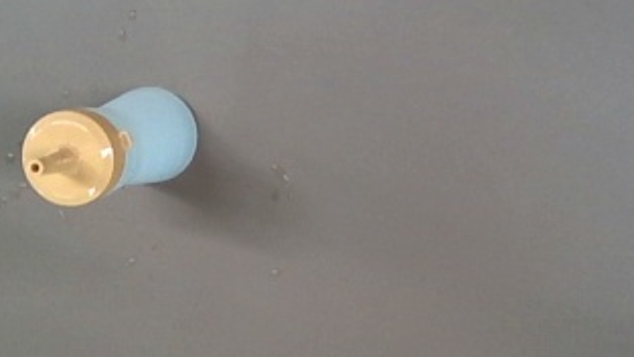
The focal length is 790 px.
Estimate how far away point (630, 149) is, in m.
0.562
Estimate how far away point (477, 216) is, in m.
0.578
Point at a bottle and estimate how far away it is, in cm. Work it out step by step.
Position in the image: (82, 153)
Opposite edges: (99, 108), (121, 186)
Apparent size = sqrt((121 - 99)^2 + (186 - 108)^2) = 81 px
Physical size ≈ 4.7 cm
Distance = focal length * physical size / apparent size = 790 * 4.7 / 81 = 45.8 cm
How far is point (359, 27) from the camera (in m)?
0.567
